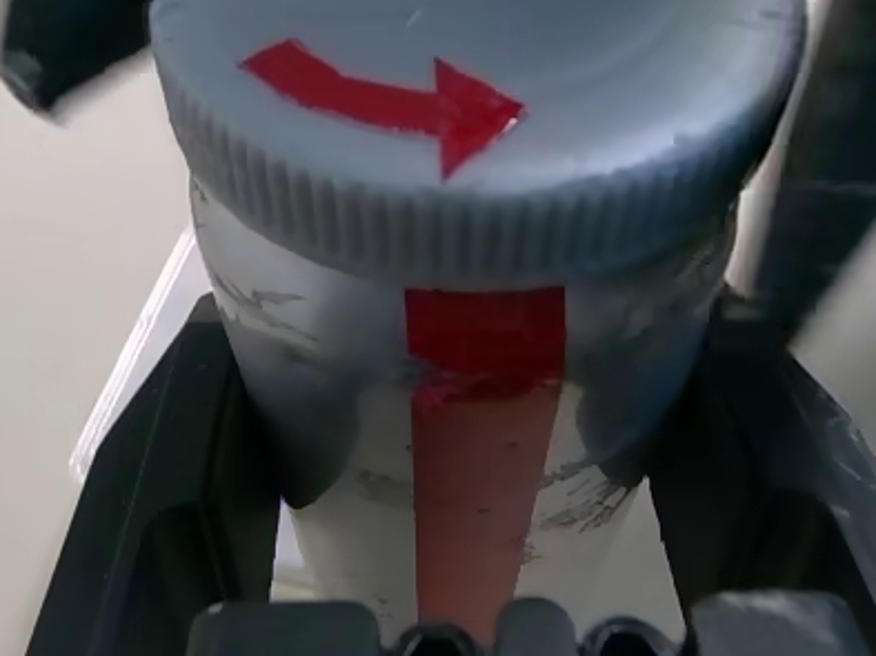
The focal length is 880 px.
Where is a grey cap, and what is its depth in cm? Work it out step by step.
Pixel: (470, 56)
Edges: (159, 67), (801, 46)
Span in pixels = √((801 - 159)² + (67 - 46)²) = 642 px
Actual span ≈ 5.0 cm
Depth = focal length · actual span / span in pixels = 880 · 5.0 / 642 = 6.9 cm
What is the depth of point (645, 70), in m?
0.07
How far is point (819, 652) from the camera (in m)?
0.06
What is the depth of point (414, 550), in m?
0.10
